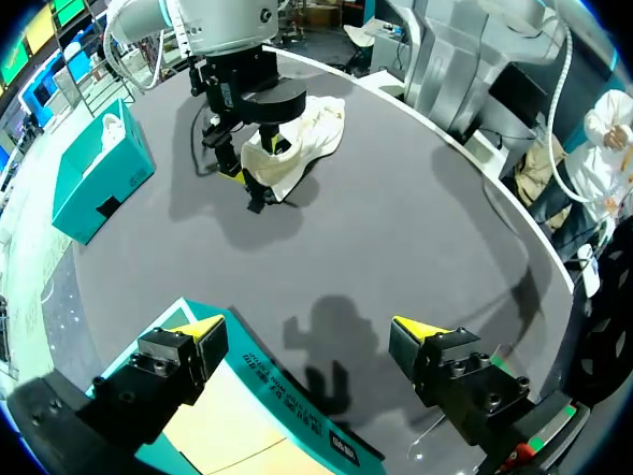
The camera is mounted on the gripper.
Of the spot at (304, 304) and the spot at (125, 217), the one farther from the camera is the spot at (125, 217).
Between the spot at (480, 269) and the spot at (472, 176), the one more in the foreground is the spot at (480, 269).
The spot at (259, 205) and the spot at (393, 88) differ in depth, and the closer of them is the spot at (259, 205).
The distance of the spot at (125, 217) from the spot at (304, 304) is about 18.4 in.
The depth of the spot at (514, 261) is 14.0 in.
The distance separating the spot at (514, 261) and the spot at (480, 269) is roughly 4.6 in.
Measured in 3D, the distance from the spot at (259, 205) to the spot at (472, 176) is 19.1 in.
